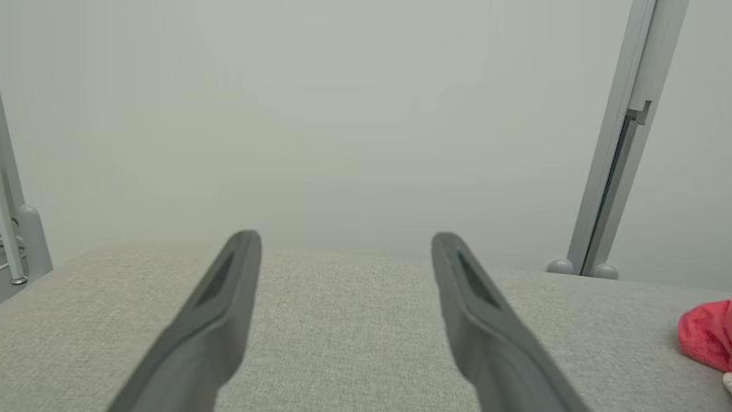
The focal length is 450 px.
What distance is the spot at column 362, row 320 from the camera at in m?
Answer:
Approximately 0.351 m
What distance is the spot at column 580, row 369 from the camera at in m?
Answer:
Approximately 0.306 m
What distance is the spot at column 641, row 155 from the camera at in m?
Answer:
Approximately 0.658 m
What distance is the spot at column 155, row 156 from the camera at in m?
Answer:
Approximately 0.750 m
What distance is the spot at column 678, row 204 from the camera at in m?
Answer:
Approximately 0.676 m
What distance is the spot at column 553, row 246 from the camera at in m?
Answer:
Approximately 0.725 m
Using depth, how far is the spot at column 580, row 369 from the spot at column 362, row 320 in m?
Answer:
Approximately 0.159 m
